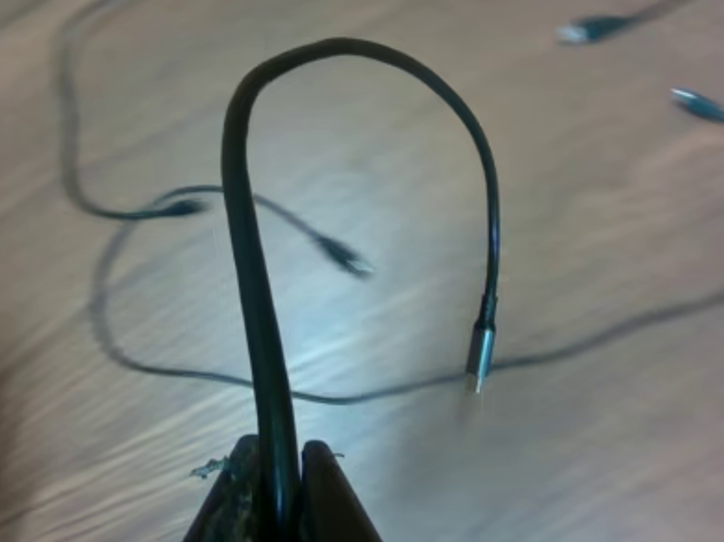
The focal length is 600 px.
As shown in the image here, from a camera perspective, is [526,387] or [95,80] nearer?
[526,387]

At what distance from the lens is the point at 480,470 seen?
44.2 cm

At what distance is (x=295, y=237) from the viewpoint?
0.463 meters

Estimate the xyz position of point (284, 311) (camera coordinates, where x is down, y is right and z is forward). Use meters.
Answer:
(0.031, -0.060, 0.456)

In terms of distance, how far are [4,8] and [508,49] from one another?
42.5cm

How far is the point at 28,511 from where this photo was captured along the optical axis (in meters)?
0.441

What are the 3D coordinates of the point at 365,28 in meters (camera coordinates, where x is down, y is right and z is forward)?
(-0.196, 0.002, 0.482)

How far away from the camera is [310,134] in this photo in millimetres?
472

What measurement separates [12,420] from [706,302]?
527 mm

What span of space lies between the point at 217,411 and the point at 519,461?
22.1 cm

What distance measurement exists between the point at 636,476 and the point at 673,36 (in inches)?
12.87

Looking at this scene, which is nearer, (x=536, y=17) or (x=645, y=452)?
(x=645, y=452)

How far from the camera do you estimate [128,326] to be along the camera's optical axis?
0.456 metres

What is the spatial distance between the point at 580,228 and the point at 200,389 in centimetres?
30.8

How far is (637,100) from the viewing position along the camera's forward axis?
47.1 cm

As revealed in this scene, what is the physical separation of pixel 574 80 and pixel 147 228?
353mm

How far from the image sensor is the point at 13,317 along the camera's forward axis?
45.8cm

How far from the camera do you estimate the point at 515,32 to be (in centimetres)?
48.0

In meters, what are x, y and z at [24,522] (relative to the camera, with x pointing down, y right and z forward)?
(0.194, -0.259, 0.440)

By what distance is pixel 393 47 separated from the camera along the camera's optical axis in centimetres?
47.9

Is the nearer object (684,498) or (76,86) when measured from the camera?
(684,498)
